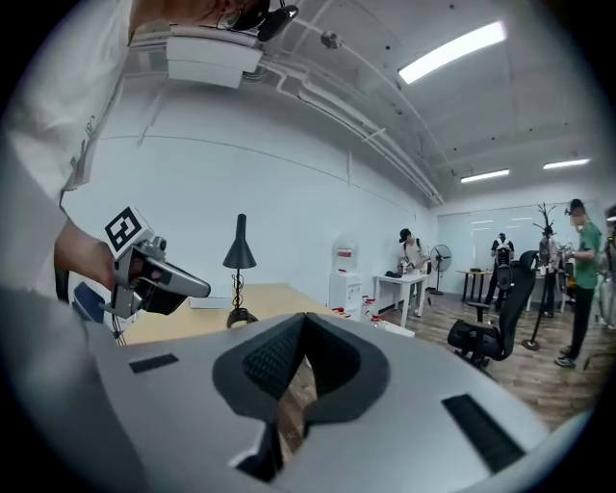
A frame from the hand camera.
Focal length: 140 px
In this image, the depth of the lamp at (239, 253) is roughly 2 feet.
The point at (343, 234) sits 6 feet from the camera.
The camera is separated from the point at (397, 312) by 8 feet.
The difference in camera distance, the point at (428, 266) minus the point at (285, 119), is 3 feet.
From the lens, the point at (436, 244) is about 12 feet away.
